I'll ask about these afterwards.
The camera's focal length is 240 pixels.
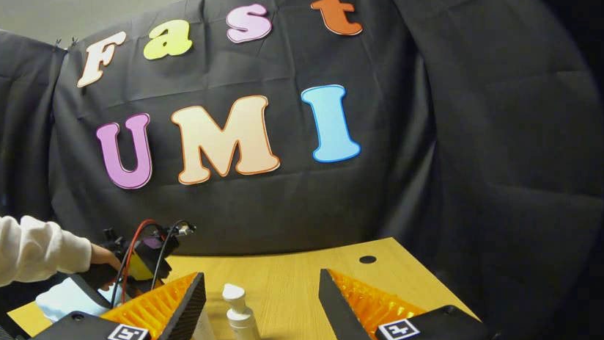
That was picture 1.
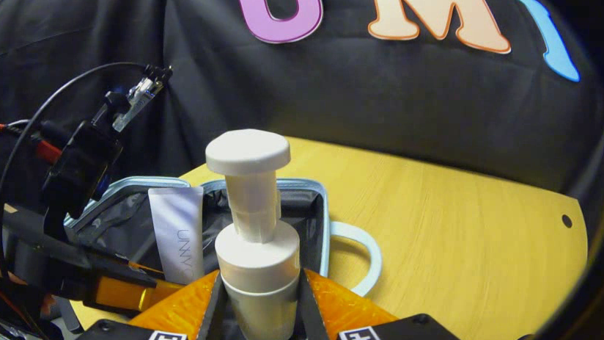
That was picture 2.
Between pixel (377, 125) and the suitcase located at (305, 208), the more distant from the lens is pixel (377, 125).
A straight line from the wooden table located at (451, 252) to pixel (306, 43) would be 24 in long.
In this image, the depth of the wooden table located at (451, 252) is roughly 12 in.
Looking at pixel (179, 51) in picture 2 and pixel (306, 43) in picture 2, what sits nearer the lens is pixel (306, 43) in picture 2.
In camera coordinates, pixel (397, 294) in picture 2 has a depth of 10 in.
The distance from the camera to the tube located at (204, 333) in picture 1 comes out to 12 in.
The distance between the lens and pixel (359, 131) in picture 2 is 24 in.
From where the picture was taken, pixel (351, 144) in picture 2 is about 26 in away.
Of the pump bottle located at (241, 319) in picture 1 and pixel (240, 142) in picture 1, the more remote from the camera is pixel (240, 142) in picture 1.
